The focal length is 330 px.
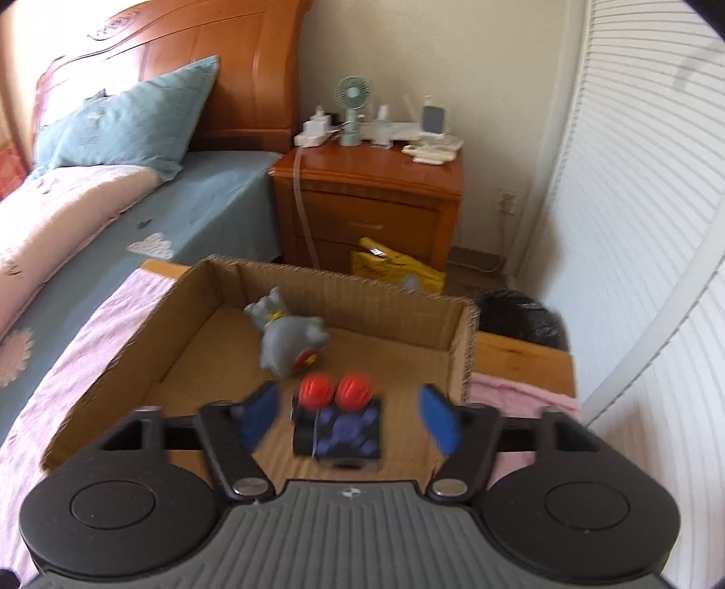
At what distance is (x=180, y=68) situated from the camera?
812mm

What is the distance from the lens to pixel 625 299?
18.81 inches

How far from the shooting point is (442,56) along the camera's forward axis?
0.79m

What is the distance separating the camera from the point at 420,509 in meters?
0.05

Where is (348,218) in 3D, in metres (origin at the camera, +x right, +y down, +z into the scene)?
(-0.004, -0.236, 0.839)

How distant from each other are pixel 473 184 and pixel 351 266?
546mm

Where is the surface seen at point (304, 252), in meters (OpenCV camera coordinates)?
(-0.133, -0.170, 0.960)

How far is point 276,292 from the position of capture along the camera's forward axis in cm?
28.9

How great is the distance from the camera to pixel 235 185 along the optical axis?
761 mm

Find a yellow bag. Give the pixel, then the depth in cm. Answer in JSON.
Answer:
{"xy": [394, 267], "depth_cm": 85.4}

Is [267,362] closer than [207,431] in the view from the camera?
No

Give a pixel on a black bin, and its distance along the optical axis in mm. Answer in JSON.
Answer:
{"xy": [520, 317], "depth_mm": 798}

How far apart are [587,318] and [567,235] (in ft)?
0.99

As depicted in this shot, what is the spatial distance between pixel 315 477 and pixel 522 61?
1154 mm

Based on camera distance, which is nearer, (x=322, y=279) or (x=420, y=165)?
(x=322, y=279)

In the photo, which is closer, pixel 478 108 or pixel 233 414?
pixel 233 414

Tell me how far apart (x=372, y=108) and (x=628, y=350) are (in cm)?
96.4

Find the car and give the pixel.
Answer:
(337,423)

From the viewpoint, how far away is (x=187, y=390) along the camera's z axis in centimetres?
26.4

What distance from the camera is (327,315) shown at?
1.010 feet
